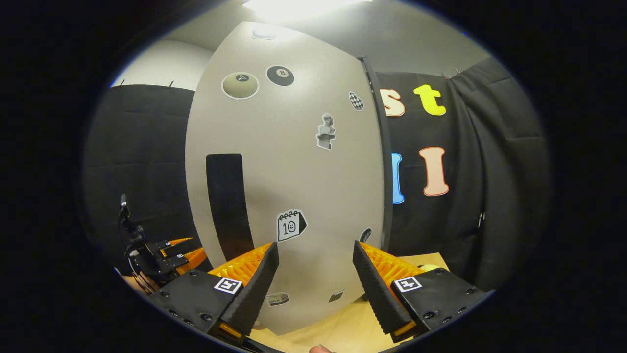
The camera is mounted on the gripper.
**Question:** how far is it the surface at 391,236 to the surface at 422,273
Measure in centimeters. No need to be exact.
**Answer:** Looks like 80 cm.

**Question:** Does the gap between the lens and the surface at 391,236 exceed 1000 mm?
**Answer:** Nope.

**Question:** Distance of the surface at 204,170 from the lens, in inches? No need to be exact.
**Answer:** Around 4 in.

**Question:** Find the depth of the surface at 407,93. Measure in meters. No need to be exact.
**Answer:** 0.68 m, roughly.

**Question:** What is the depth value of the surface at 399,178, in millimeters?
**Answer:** 711 mm from the camera.

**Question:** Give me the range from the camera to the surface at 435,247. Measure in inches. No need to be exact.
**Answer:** It's 24 in away.

